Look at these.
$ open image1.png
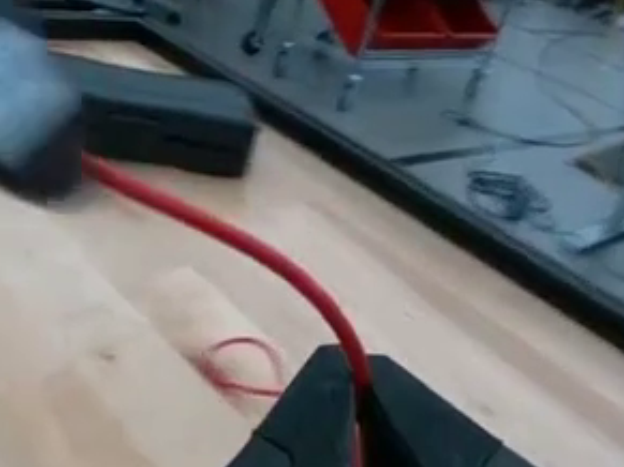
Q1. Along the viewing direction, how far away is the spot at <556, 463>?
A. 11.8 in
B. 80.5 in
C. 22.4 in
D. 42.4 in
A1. A

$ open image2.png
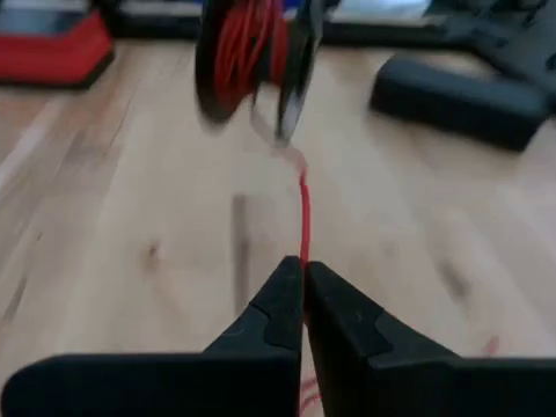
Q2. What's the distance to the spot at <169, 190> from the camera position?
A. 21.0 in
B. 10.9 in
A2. B

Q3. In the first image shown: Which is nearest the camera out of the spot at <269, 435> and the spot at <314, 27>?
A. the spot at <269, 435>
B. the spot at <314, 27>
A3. A

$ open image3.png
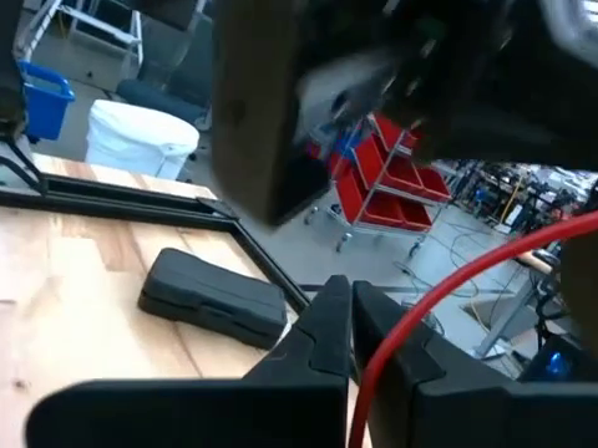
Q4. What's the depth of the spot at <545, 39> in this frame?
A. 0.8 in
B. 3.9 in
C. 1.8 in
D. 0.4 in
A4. B

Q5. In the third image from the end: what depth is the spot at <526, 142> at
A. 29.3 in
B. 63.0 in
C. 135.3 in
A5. C

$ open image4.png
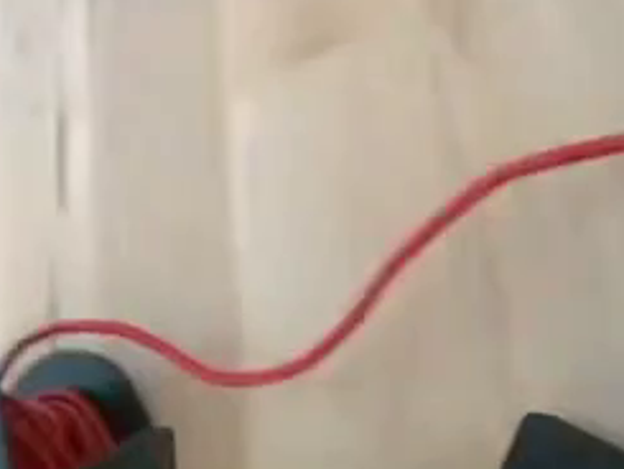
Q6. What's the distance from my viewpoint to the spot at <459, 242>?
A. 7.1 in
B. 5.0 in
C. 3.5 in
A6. B

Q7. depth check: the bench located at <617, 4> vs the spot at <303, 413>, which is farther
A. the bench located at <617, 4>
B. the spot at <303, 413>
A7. B

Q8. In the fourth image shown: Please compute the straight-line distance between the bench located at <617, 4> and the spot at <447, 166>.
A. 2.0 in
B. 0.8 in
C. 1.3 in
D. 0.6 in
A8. C

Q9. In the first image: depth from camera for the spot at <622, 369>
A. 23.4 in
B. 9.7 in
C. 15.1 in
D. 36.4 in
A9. C

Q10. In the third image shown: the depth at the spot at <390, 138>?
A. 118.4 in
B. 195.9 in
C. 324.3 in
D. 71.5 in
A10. A

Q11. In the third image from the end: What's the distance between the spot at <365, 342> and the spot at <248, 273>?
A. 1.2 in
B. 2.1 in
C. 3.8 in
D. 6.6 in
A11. D

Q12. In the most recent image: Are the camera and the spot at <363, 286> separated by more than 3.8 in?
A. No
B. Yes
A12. B

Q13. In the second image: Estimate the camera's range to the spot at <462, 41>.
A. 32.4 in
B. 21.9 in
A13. B

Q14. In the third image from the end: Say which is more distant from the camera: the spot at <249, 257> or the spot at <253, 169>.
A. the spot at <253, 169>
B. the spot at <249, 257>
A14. A

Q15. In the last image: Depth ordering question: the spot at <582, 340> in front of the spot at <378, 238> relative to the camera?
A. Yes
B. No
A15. A

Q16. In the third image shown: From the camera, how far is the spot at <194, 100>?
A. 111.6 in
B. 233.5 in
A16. A

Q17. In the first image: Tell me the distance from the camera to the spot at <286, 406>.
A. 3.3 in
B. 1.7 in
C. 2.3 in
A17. A

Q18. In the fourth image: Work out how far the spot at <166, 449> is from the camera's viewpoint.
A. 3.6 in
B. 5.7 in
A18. A

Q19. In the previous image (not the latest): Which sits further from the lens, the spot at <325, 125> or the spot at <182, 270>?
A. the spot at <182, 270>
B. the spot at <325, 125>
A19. A

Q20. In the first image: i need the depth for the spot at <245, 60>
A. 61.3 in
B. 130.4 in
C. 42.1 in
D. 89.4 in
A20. B

